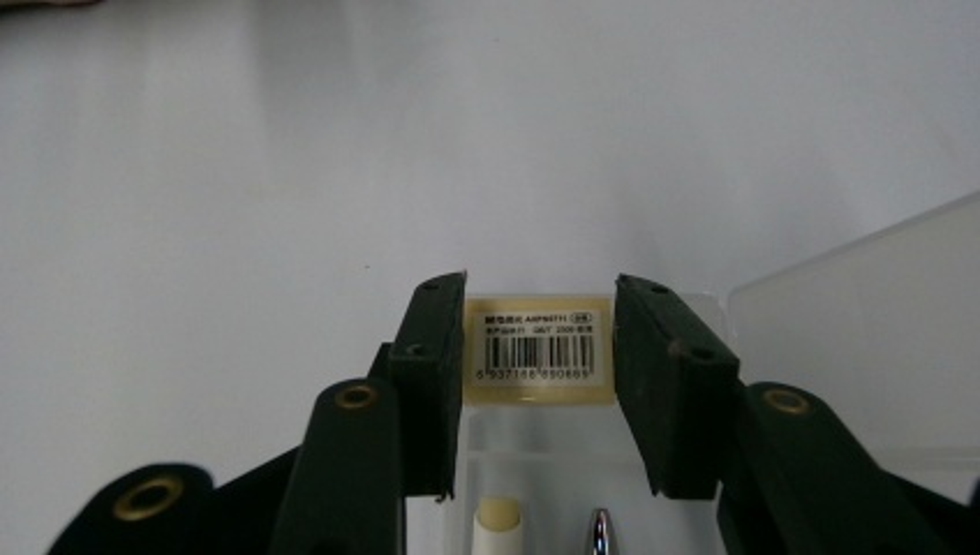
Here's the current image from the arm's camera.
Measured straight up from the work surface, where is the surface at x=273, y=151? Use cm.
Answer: 0.0
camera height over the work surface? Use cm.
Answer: 15.2
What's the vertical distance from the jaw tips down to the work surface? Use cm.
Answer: 4.4
